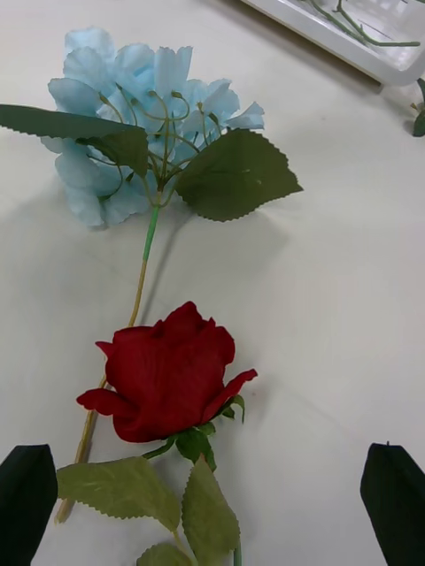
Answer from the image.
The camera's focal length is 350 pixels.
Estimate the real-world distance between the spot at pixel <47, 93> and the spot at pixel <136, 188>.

14.9 cm

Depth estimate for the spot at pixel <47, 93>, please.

33.2 cm

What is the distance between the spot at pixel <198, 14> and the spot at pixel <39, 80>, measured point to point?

27.5 cm

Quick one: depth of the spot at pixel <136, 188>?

28.9 cm

